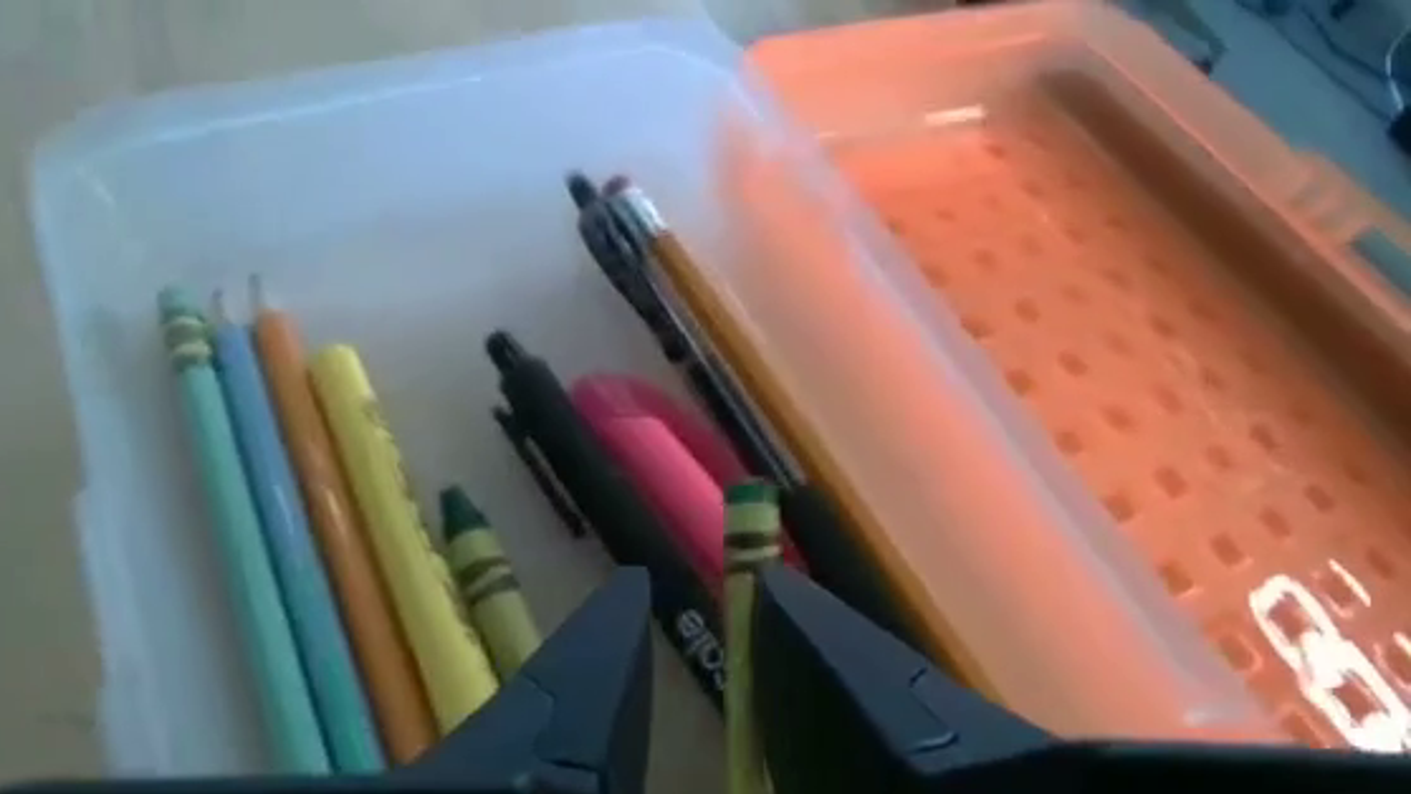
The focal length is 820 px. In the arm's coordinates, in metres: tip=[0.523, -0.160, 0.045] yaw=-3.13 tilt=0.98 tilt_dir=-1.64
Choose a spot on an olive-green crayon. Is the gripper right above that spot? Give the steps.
Olive-green crayon: at (747, 570)
Where the gripper would land: (656, 690)
Error right in the picture ≈ 0.005 m
Error up in the picture ≈ 0.001 m
Picture right, in the arm's axes = (cos(yaw), sin(yaw)) = (cos(-3.13), sin(-3.13)) = (-1.000, -0.012)
Picture up, in the arm's axes = (-sin(yaw), cos(yaw)) = (0.012, -1.000)
Move = error right · picture right + error up · picture up = 0.005 · (-1.000, -0.012) + 0.001 · (0.012, -1.000) = (-0.005, -0.001) m
Goal = tip + move = (0.523, -0.160) + (-0.005, -0.001) = (0.518, -0.161) m
Length of the move = √((-0.005)² + (-0.001)²) = 0.005 m
Lined up (within 0.02 m)? 0.005 < 0.02, so yes
